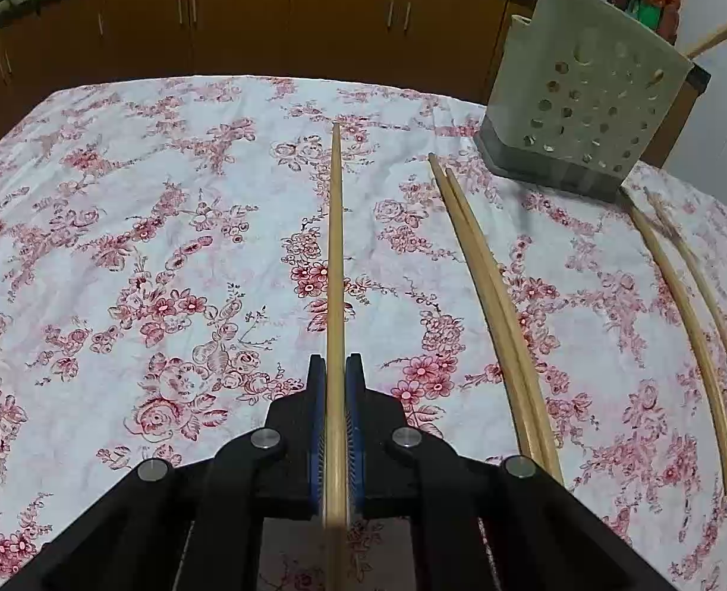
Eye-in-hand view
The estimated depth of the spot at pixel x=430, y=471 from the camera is 7.0 cm.
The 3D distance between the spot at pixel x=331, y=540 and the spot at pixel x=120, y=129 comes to 28.9 cm.
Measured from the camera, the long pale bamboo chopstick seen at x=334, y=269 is 15.9 cm away.
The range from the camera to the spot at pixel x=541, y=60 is 16.6 cm.
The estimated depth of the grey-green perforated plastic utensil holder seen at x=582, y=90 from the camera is 17.7 cm.
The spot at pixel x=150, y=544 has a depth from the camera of 4.6 cm.
